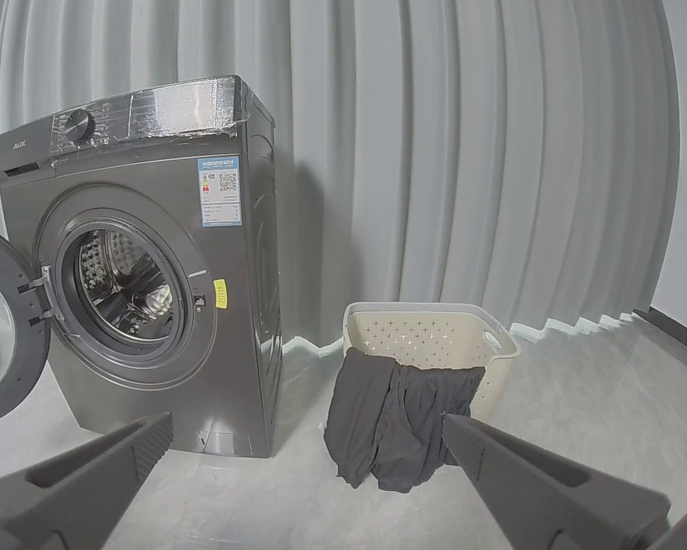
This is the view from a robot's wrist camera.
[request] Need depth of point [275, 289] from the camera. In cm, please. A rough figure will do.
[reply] 77 centimeters, roughly.
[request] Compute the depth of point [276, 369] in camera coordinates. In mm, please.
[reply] Looks like 805 millimeters.
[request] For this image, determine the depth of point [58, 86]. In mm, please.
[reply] Roughly 641 millimeters.
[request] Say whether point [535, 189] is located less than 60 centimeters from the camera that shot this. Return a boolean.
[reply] False
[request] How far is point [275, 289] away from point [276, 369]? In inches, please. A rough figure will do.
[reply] They're about 9 inches apart.
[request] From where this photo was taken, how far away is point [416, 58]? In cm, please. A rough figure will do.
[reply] I'd say 86 centimeters.
